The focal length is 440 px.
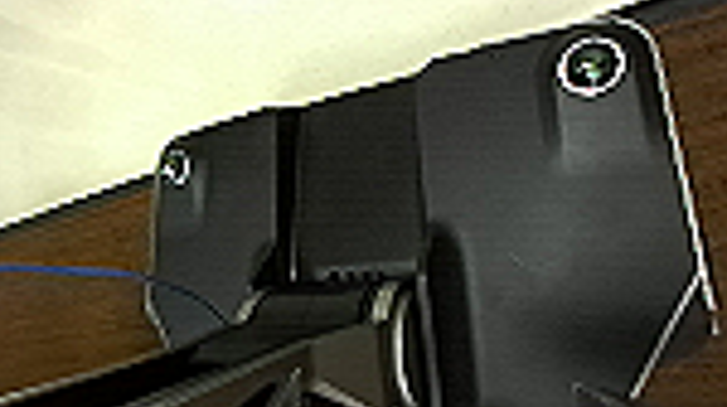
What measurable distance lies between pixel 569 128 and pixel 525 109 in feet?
0.148

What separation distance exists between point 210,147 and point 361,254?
0.274 metres

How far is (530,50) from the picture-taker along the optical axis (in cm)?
43.0

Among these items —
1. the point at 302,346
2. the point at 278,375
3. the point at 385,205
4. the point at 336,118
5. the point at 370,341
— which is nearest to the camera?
the point at 278,375

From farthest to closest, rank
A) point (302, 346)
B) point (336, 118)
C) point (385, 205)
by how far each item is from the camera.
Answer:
1. point (336, 118)
2. point (385, 205)
3. point (302, 346)

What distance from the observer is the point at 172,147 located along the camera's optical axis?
643mm

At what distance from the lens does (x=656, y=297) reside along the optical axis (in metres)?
0.359

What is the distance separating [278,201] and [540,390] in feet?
1.171

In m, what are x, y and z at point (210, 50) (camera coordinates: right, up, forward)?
(-0.339, 0.341, 0.980)

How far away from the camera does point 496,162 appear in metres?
0.431

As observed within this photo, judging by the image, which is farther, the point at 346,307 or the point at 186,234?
the point at 186,234

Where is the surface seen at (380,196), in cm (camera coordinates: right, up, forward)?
(2.1, 0.9, 52.2)

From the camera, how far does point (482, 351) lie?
0.401 m

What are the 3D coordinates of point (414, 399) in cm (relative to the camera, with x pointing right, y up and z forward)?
(4.3, -16.5, 36.6)

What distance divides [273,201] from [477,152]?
0.850 ft

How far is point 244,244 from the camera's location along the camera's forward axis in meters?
0.565

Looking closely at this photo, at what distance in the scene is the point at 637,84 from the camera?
0.388 m

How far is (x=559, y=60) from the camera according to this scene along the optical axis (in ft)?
1.368

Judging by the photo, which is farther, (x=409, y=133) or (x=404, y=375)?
(x=409, y=133)

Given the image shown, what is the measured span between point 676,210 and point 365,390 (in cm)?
29.9

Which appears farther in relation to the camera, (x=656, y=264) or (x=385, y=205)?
(x=385, y=205)

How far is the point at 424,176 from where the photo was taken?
459mm

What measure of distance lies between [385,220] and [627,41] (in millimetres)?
298
